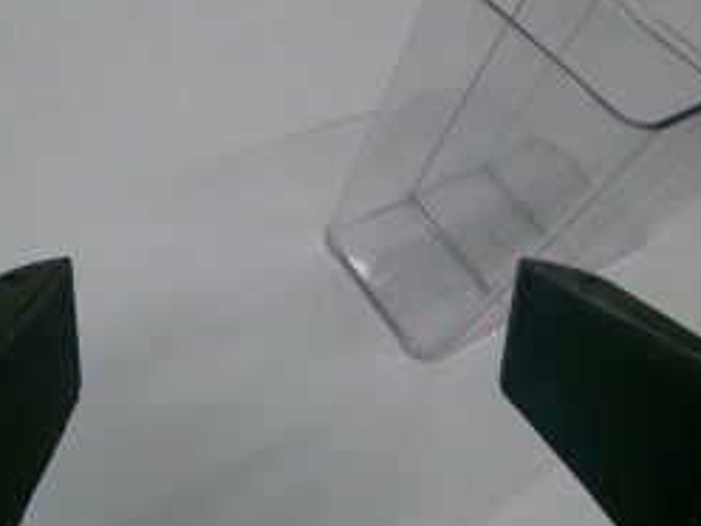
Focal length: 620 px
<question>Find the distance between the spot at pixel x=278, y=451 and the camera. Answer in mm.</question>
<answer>171 millimetres</answer>
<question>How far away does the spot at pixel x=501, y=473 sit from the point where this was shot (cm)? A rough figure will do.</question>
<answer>19 centimetres</answer>
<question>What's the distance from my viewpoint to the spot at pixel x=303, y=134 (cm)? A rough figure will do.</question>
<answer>25 centimetres</answer>
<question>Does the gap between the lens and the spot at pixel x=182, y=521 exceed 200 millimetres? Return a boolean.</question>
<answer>False</answer>
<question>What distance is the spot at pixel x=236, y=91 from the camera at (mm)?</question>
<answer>251 millimetres</answer>
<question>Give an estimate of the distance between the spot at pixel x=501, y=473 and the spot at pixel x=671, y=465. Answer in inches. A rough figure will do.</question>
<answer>4 inches</answer>
